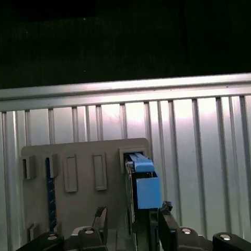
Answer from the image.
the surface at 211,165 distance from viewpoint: 0.338 meters
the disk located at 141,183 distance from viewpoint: 0.178 meters
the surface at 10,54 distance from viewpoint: 1.141 meters
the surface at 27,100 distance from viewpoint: 0.337 meters
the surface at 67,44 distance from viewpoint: 1.144 meters
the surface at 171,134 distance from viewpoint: 0.340 meters
